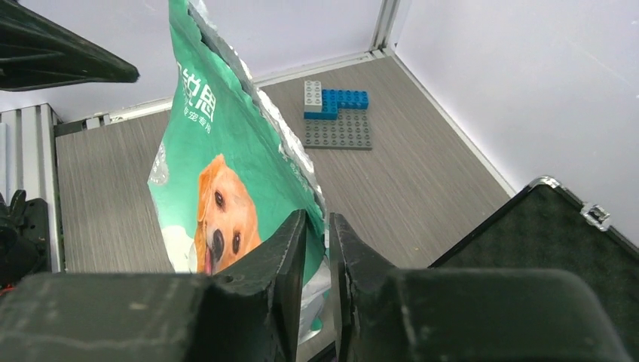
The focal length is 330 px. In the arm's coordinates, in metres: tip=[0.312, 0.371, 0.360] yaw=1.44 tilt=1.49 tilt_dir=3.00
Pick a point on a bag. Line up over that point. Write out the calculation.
Bag: at (231, 177)
Where the gripper would land: (314, 218)
Offset right in the picture: about -0.051 m
Offset up in the picture: about 0.051 m
Picture right, in the arm's axes = (cos(yaw), sin(yaw)) = (cos(1.44), sin(1.44)) = (0.130, 0.991)
Picture up, in the arm's axes = (-sin(yaw), cos(yaw)) = (-0.991, 0.130)
Move = offset right * picture right + offset up * picture up = -0.051 * (0.130, 0.991) + 0.051 * (-0.991, 0.130) = (-0.057, -0.044) m
Goal = tip + move = (0.312, 0.371) + (-0.057, -0.044) = (0.255, 0.327) m
Distance to move = sqrt((-0.057)^2 + (-0.044)^2) = 0.072 m
Lined up before moving (within 0.02 m)? 0.072 >= 0.02, so no
